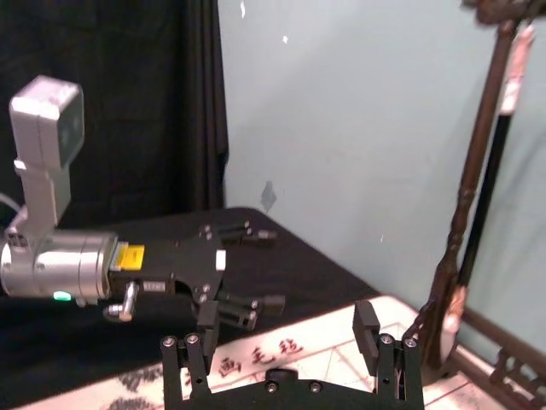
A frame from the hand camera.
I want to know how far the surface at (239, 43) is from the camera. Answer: Roughly 83.3 centimetres from the viewpoint.
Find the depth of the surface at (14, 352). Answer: Maybe 36.2 centimetres.
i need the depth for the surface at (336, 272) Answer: Maybe 55.7 centimetres.
